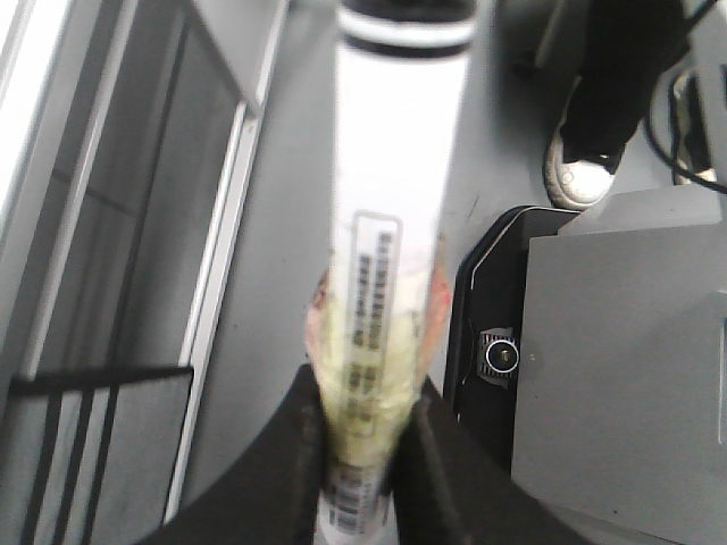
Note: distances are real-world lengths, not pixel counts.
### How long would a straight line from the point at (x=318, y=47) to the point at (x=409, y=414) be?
111.8 cm

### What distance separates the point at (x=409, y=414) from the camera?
9.3 cm

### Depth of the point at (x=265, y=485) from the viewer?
7.2 cm

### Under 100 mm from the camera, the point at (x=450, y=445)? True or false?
True

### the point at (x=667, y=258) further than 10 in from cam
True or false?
True

